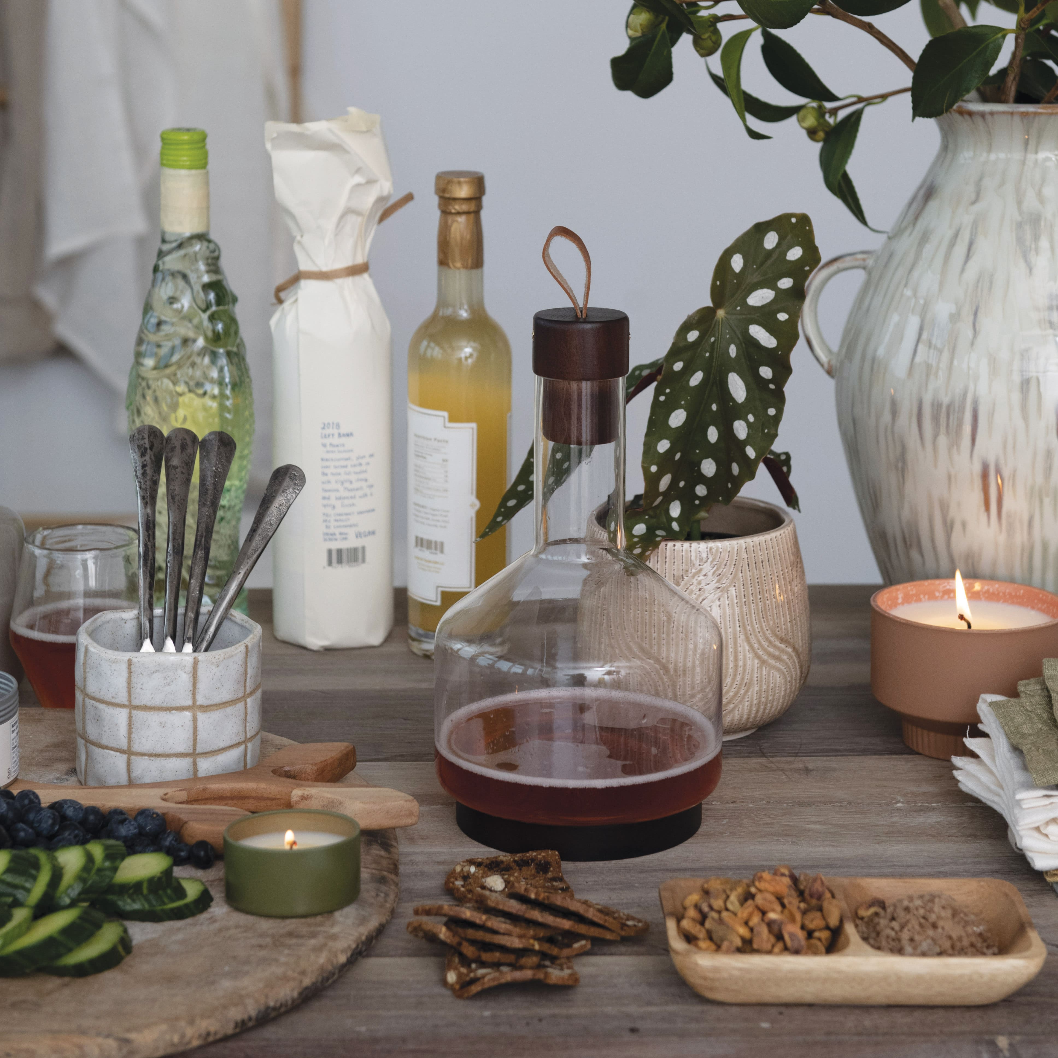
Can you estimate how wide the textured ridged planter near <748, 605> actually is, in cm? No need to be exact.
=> 12 cm
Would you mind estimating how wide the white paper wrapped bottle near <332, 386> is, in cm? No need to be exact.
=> roughly 7 cm
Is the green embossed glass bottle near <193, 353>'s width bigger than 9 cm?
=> no
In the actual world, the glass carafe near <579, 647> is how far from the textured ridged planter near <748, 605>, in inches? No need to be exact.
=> Estimated: 5 in.
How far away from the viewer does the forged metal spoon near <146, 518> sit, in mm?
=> Its depth is about 1057 mm.
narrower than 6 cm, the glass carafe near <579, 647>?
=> no
